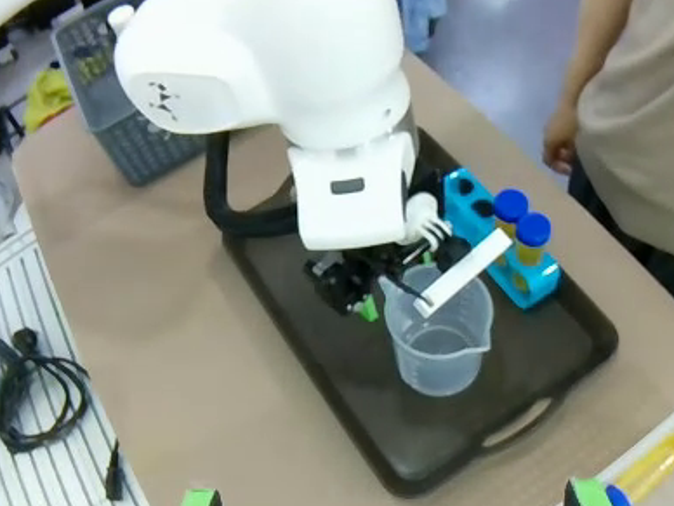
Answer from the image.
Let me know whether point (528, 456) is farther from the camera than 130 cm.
no

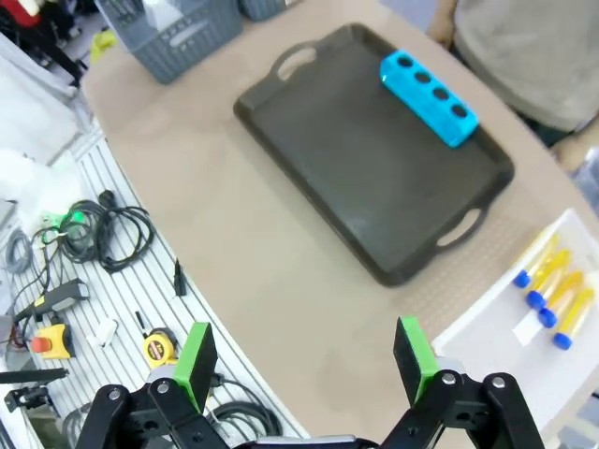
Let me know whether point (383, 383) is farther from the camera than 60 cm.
no

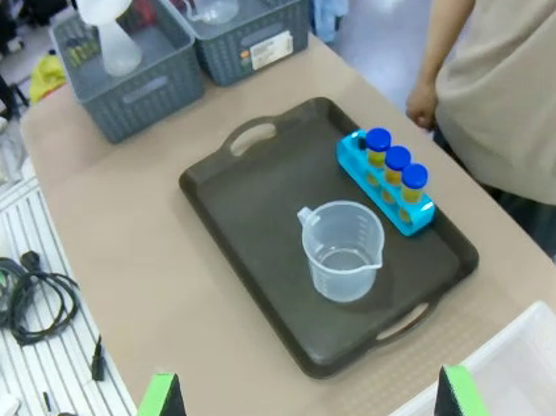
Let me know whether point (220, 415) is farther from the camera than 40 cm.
yes

